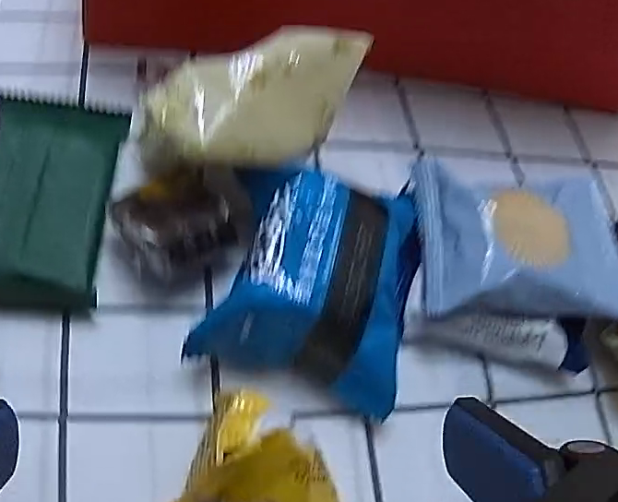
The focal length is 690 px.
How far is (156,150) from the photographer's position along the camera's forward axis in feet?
0.758

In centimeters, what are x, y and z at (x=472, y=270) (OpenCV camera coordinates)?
(5.5, 0.7, 22.8)

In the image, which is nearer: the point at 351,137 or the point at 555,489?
the point at 555,489

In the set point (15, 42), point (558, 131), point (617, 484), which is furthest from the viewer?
point (558, 131)

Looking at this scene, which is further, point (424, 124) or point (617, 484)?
point (424, 124)

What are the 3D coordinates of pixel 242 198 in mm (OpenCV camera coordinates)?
(-22, -17, 224)

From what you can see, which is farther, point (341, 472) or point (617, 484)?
point (341, 472)

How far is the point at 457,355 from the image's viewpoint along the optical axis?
24.2cm

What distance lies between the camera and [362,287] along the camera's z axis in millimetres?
208

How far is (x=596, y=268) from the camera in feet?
0.778

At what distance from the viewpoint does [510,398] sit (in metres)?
0.238

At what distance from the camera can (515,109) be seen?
33.2cm

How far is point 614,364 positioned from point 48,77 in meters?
0.263

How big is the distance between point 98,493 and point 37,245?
8.3 cm

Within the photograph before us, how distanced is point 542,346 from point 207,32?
0.189 metres

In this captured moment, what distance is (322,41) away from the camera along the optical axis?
0.731ft

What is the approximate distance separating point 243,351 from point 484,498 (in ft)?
0.336

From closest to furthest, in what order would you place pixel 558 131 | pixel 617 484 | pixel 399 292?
1. pixel 617 484
2. pixel 399 292
3. pixel 558 131

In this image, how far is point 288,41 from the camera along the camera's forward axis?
21.8 cm

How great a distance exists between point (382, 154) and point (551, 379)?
0.382 feet

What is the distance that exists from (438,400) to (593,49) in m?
0.193

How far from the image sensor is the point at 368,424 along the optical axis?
0.719 ft

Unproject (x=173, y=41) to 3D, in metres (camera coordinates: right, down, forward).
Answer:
(-0.059, -0.093, 0.292)
